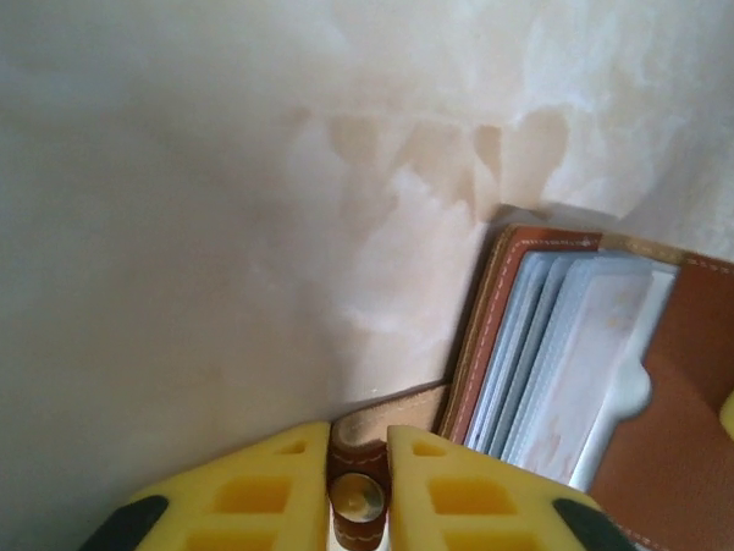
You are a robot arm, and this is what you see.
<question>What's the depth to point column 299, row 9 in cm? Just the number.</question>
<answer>6.0</answer>
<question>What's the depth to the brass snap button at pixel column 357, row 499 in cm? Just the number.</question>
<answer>8.1</answer>
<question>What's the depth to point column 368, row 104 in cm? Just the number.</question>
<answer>7.3</answer>
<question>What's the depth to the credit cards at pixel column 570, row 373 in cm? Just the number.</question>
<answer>13.4</answer>
